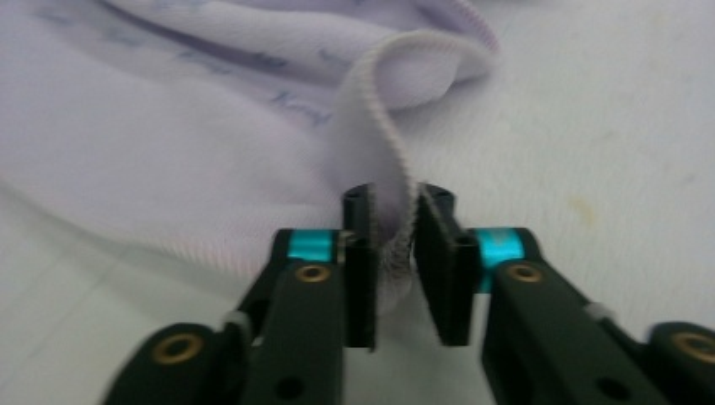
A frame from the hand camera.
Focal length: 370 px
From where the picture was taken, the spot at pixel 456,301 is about 7 cm away.
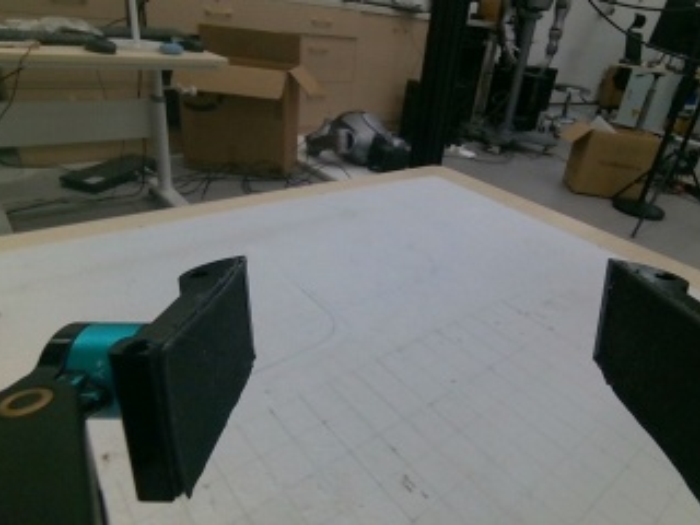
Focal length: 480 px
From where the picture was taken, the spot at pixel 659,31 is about 306 cm away.
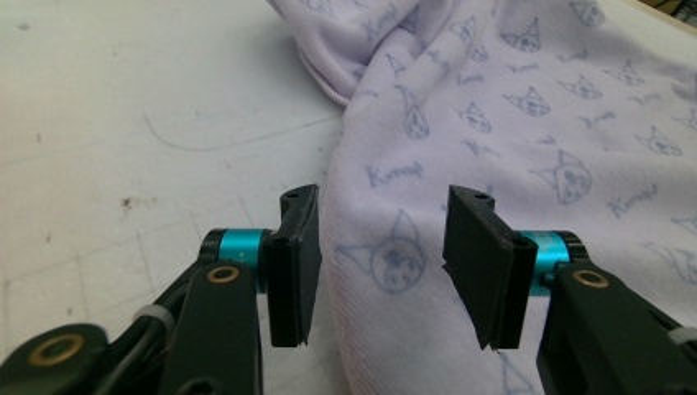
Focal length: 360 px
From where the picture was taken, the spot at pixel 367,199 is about 14 cm away.
